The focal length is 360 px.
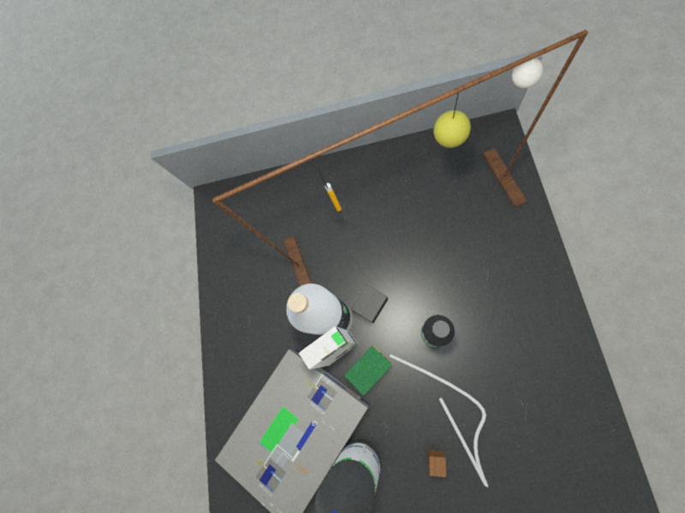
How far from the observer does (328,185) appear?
59.6cm

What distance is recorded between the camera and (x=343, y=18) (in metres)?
2.112

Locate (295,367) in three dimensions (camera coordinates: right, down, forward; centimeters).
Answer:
(-10.4, 24.7, 79.2)

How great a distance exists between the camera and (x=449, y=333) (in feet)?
2.205

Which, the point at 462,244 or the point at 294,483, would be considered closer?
the point at 294,483

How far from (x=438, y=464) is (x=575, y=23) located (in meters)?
2.225

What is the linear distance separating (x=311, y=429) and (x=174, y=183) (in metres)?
1.740

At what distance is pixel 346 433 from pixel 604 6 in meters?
2.405

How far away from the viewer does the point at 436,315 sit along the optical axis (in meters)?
0.703

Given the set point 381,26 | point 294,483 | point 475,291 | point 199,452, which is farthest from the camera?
point 381,26

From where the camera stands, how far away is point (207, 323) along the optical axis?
914mm

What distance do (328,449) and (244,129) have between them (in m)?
0.741

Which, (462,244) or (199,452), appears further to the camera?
(199,452)

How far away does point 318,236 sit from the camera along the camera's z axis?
0.922m

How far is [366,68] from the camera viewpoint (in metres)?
1.994

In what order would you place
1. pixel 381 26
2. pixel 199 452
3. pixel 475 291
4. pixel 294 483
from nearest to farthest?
pixel 294 483
pixel 475 291
pixel 199 452
pixel 381 26

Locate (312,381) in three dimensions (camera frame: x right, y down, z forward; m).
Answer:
(-0.067, 0.275, 0.778)

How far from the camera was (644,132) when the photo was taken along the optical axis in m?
1.637

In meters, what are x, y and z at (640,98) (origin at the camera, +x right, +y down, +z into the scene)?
(1.408, -0.748, 1.681)

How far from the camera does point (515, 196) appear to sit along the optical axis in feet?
2.779

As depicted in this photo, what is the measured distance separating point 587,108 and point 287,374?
73.87 inches

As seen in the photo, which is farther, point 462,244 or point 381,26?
point 381,26

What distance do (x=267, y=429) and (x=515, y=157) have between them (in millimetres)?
801
